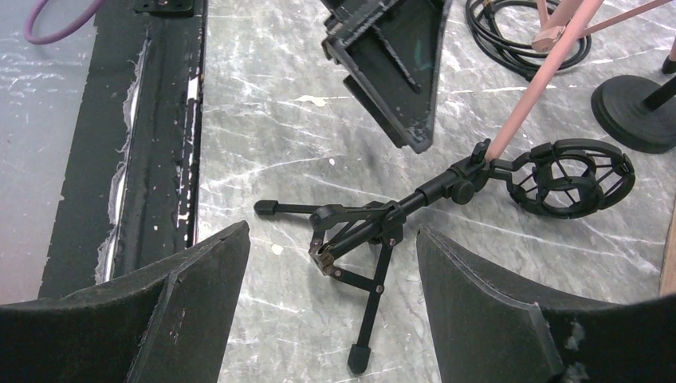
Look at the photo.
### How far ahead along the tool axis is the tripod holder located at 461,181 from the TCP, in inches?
4.8 inches.

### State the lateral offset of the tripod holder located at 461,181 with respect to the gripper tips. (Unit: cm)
Right: 10.8 centimeters.

